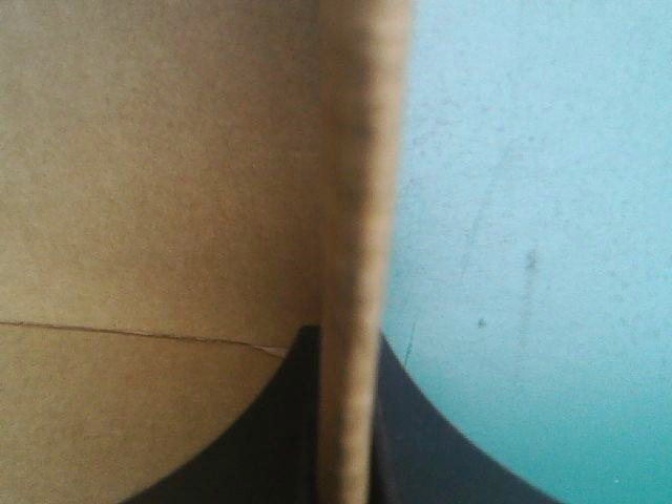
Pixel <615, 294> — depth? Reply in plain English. The camera sees pixel <615, 294> at a depth of 25.7 cm.
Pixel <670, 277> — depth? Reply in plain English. The camera sees pixel <670, 277> at a depth of 25.7 cm.
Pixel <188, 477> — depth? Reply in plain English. The camera sees pixel <188, 477> at a depth of 6.4 cm.
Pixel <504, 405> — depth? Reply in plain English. The camera sees pixel <504, 405> at a depth of 25.8 cm.
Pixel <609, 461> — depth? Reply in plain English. The camera sees pixel <609, 461> at a depth of 26.0 cm.
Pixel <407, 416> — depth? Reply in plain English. The camera sees pixel <407, 416> at a depth of 8.1 cm.
